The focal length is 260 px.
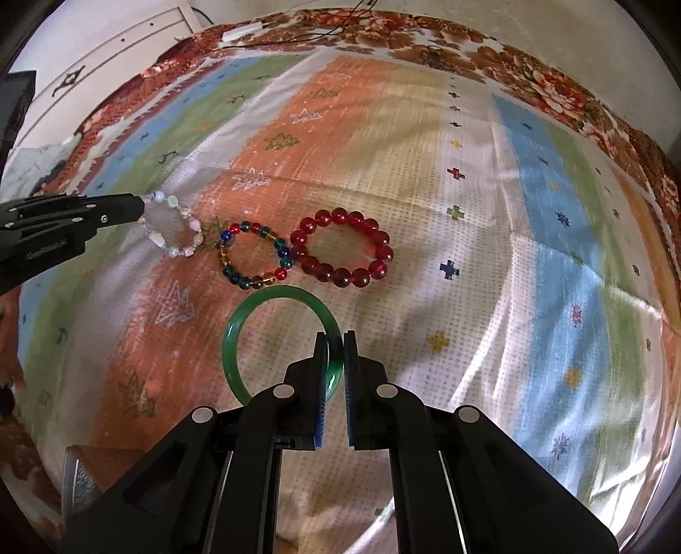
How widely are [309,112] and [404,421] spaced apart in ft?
1.131

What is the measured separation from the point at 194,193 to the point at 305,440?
248mm

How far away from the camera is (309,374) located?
0.090 meters

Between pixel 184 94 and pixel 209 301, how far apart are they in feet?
1.578

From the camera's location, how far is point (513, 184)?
23.0cm

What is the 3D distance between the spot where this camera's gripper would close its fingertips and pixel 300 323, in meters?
0.051

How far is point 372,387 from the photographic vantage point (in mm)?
81

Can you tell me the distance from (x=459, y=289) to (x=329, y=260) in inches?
3.88

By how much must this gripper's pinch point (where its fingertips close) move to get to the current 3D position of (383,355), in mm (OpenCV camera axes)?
(27, 12, 31)

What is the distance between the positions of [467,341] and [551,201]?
0.220 m

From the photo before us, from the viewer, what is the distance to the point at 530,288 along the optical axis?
175 millimetres

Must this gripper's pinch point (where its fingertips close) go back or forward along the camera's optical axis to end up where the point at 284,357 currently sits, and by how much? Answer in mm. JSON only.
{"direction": "forward", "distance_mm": 32}

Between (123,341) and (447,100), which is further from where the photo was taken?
(447,100)

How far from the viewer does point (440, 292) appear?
0.177m

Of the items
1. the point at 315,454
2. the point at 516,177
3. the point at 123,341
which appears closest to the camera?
the point at 315,454

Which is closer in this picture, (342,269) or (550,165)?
(342,269)

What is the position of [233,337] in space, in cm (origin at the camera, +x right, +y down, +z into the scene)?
(-5.5, 3.0, 12.7)

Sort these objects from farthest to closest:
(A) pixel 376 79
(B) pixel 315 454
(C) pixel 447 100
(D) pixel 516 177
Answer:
1. (A) pixel 376 79
2. (C) pixel 447 100
3. (D) pixel 516 177
4. (B) pixel 315 454

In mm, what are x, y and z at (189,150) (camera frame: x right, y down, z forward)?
(-188, -160, 259)

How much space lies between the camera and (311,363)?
9.7cm

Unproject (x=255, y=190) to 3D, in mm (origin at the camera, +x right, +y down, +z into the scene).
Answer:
(-78, -82, 224)

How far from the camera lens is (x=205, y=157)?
251mm

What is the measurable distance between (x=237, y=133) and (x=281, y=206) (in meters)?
0.152

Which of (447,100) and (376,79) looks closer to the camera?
(447,100)

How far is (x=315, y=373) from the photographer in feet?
0.297

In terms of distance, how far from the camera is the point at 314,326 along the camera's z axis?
17.1cm

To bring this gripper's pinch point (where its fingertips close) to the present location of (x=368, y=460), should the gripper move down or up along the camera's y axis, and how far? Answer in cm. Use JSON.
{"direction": "down", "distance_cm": 7.2}
